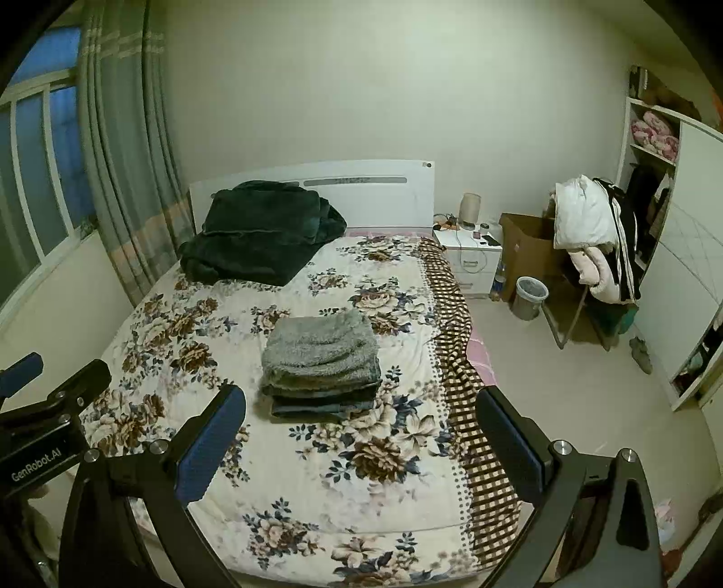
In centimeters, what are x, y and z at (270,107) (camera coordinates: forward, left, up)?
(154.5, 62.6, 140.9)

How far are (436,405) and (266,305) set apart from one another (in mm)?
901

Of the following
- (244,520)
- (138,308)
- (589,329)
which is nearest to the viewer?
(244,520)

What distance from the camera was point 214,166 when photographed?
1795 millimetres

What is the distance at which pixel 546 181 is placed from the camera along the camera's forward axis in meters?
1.789

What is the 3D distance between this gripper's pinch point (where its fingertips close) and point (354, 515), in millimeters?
715

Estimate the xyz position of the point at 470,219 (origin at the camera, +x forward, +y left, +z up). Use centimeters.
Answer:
(198.8, -88.3, 67.7)

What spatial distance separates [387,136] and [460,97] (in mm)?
630

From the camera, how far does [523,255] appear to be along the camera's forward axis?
5.852 ft

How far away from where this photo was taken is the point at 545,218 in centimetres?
199.5

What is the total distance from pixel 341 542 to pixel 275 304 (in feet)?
3.491

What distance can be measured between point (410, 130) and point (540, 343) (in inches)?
70.51

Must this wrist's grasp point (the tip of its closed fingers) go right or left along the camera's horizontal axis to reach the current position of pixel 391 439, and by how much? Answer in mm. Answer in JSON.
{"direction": "right", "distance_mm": 100}

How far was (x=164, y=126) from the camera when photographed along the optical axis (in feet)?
4.633

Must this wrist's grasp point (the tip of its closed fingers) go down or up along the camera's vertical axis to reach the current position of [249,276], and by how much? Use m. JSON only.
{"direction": "up", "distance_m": 0.196}

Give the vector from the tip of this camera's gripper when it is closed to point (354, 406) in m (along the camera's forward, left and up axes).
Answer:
(0.678, 0.012, -0.273)

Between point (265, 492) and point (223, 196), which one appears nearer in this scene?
point (265, 492)

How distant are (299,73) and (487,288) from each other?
2143mm

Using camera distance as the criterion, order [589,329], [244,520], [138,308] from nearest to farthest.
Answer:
[244,520]
[138,308]
[589,329]

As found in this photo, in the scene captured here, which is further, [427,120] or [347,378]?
[427,120]

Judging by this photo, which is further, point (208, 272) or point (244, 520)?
point (208, 272)

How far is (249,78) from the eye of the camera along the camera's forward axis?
1.376 meters

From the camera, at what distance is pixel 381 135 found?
1695 mm

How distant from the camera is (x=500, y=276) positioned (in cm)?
198.0

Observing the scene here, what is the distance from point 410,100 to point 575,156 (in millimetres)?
1531

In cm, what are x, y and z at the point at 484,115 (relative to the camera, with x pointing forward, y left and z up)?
(152.0, -92.1, 138.6)

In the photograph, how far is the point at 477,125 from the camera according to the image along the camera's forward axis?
1580mm
